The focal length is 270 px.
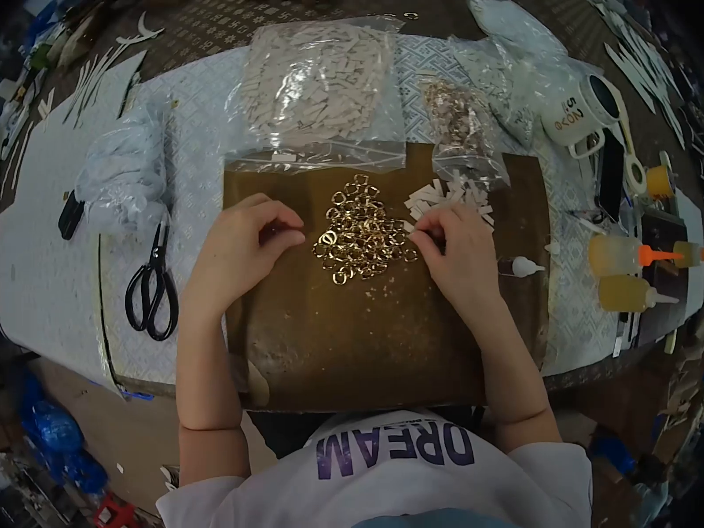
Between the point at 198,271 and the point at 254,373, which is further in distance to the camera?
the point at 254,373

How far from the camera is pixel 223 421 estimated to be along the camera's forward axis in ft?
0.864

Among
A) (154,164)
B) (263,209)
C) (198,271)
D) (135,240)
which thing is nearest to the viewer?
(198,271)

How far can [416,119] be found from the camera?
326 mm

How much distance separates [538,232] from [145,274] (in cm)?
57.3

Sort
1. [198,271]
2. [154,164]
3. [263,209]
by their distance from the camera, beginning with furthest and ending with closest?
[154,164], [263,209], [198,271]

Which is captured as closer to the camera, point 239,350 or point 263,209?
point 263,209

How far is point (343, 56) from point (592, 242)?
1.688ft

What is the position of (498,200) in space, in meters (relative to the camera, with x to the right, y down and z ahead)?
(0.199, -0.087, 0.324)

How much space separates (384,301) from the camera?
0.317 metres

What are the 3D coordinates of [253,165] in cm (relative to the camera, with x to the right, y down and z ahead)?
(-12.1, -12.3, 30.5)

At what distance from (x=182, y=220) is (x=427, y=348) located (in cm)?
36.5

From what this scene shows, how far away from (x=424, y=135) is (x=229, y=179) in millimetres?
263

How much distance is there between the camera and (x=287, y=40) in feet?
0.981

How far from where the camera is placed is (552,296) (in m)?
0.334

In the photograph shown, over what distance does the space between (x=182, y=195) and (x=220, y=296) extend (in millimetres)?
195

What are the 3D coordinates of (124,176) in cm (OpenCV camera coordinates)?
(-29.1, -11.6, 24.4)

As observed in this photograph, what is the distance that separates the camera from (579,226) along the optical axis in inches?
13.36

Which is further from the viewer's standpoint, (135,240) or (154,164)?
(135,240)

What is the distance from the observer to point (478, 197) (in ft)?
1.041

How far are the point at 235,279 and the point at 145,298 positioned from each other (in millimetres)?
217

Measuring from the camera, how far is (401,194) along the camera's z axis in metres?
0.318

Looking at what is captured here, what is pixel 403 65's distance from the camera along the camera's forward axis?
1.070ft
